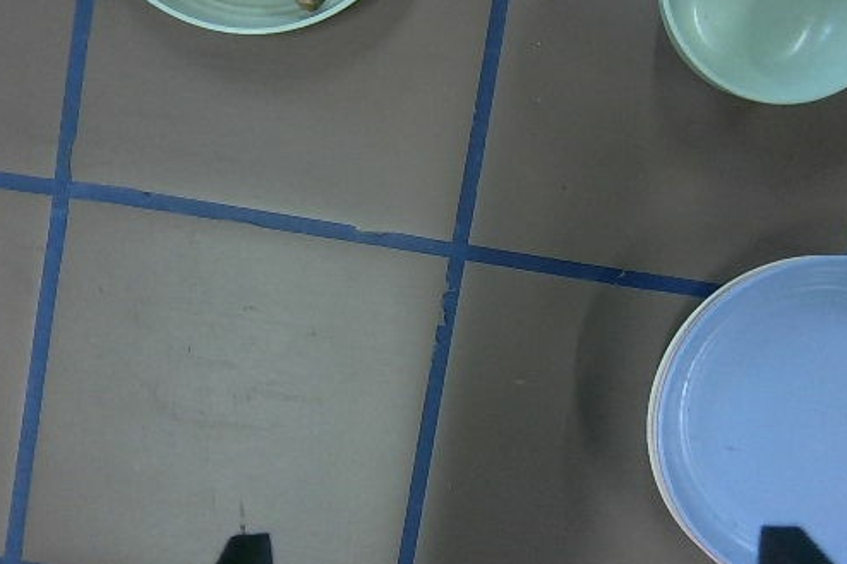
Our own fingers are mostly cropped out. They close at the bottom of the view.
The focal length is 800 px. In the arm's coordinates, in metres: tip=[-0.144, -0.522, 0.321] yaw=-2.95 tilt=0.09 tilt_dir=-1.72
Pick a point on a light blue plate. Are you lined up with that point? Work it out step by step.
Light blue plate: at (823, 396)
Going straight down, the gripper lands at: (457, 342)
Error right in the picture ≈ 0.226 m
Error up in the picture ≈ -0.038 m
Picture right, in the arm's axes = (cos(yaw), sin(yaw)) = (cos(-2.95), sin(-2.95)) = (-0.982, -0.190)
Picture up, in the arm's axes = (-sin(yaw), cos(yaw)) = (0.190, -0.982)
Move = error right × picture right + error up × picture up = 0.226 × (-0.982, -0.190) + (-0.038) × (0.190, -0.982) = (-0.229, -0.006) m
Target = tip + move = (-0.144, -0.522) + (-0.229, -0.006) = (-0.373, -0.528) m
Distance to move = √((-0.229)² + (-0.006)²) = 0.229 m
Lined up (within 0.02 m)? 0.229 ≥ 0.02, so no
